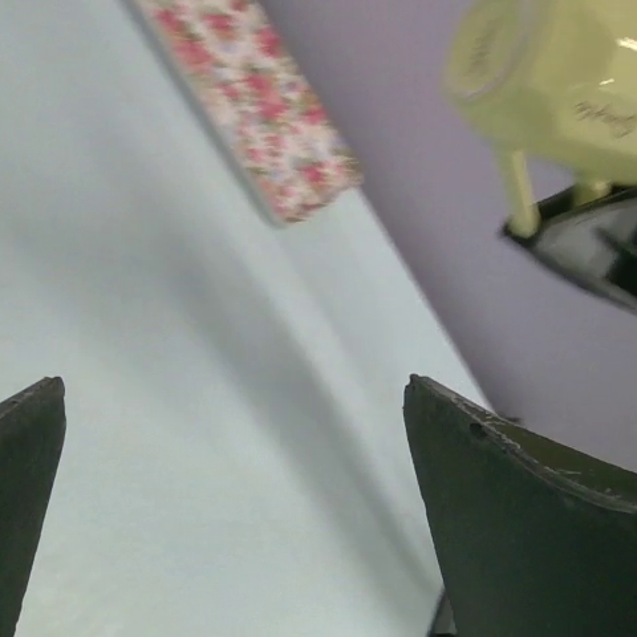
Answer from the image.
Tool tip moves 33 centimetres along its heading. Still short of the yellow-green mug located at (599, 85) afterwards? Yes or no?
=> no
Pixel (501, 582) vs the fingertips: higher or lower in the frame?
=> lower
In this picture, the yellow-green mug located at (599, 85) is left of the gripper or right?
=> right
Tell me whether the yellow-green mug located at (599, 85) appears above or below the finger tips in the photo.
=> above
